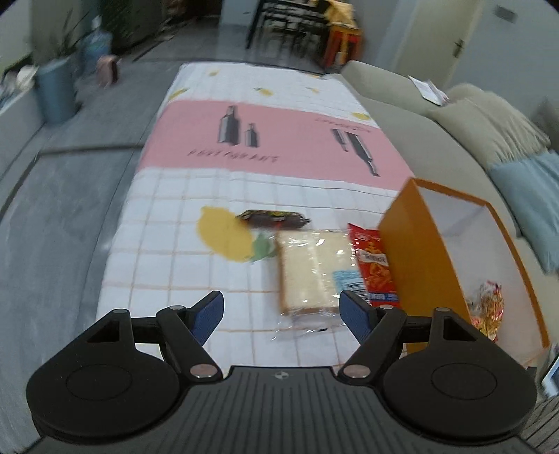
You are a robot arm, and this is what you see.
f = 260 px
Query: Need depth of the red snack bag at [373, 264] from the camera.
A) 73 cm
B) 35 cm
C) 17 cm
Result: B)
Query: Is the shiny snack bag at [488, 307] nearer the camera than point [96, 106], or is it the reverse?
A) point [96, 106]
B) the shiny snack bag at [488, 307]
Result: B)
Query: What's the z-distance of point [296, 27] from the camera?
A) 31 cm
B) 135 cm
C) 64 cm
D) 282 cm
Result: D)
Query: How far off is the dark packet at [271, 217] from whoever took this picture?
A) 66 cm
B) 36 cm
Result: B)
